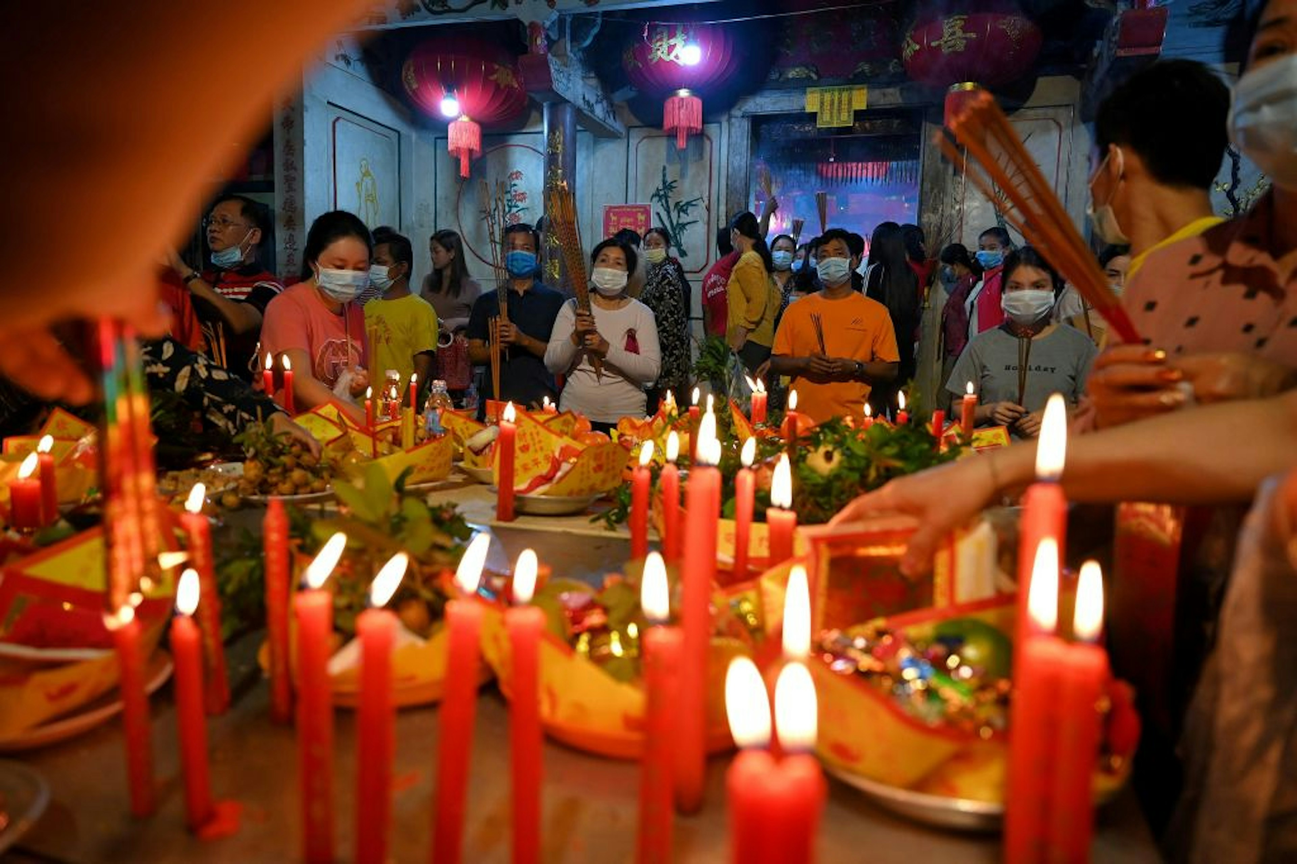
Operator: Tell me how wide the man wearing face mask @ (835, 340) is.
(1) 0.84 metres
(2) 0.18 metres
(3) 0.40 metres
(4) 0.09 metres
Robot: 3
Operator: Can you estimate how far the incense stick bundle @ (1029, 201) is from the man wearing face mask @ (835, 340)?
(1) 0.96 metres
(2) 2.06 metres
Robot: 2
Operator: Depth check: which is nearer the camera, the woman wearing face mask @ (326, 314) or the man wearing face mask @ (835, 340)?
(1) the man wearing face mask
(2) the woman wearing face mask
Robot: 2
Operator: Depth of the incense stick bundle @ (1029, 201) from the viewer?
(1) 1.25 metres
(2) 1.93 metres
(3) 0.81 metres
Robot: 1
